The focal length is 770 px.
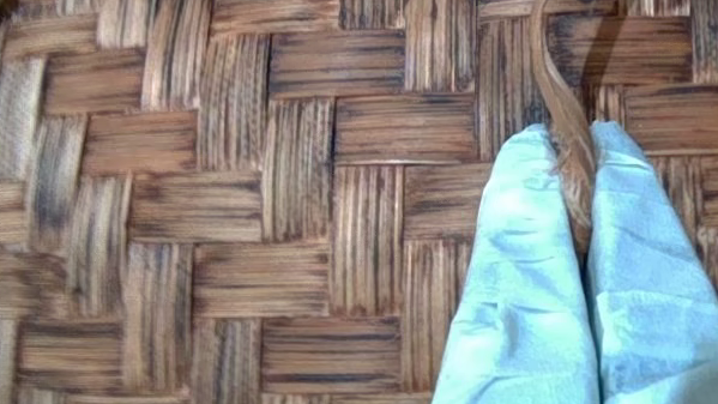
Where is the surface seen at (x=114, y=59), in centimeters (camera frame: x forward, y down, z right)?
(15.8, -2.8, -4.6)

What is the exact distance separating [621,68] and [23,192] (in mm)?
115

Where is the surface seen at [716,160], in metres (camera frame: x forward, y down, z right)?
(0.122, -0.007, 0.060)

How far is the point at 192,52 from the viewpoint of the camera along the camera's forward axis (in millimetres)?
153

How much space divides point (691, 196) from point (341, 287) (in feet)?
0.201

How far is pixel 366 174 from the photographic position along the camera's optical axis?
138 mm

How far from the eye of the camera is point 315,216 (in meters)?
0.140

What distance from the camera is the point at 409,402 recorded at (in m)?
0.130

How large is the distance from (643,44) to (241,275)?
8.1 centimetres

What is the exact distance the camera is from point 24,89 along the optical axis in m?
0.164

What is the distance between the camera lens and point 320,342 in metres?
0.136

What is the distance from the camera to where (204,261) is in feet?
0.480

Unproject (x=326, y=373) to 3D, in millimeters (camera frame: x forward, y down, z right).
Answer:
(135, 29, -5)

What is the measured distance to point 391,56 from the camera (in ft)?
0.460

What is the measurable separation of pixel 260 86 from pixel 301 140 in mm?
14

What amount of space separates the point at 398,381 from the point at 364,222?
0.090 feet

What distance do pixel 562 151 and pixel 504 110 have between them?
1.5 centimetres

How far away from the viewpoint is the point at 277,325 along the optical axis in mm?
139
